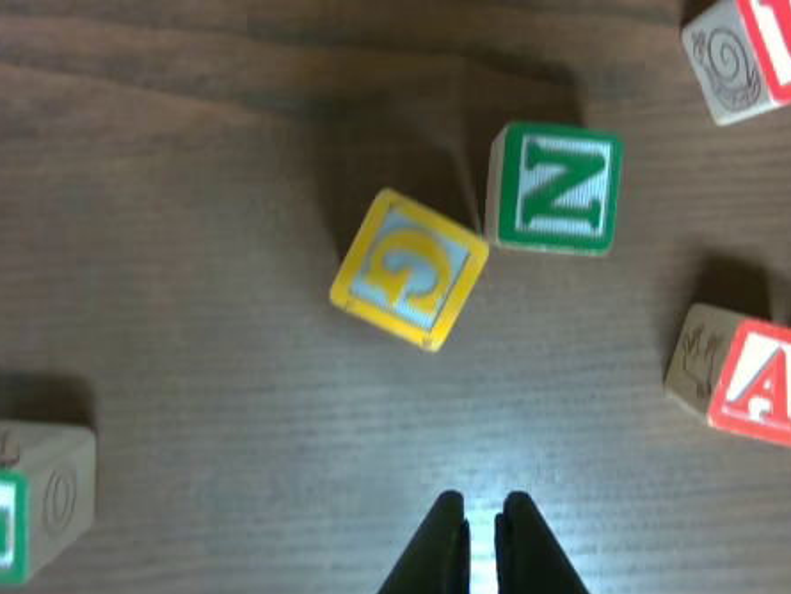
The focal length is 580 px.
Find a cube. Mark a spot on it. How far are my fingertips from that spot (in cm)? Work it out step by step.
Where the fingertips would meet: pixel (473, 526), depth ~ 9.5 cm
Cube: pixel (416, 256), depth ~ 13.8 cm
Forward = object depth - fingertip depth = 13.8 - 9.5 = 4.3 cm
Right of the fingertips ~ -1.4 cm
Down from the fingertips ~ -4.9 cm
Straight-line distance = sqrt(forward**2 + right**2 + down**2) = sqrt(4.3**2 + (-1.4)**2 + (-4.9)**2) = 6.7 cm
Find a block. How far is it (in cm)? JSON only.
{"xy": [2, 482], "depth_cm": 13.8}
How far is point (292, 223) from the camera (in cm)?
16.4
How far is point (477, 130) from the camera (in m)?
0.164
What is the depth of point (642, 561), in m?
0.191
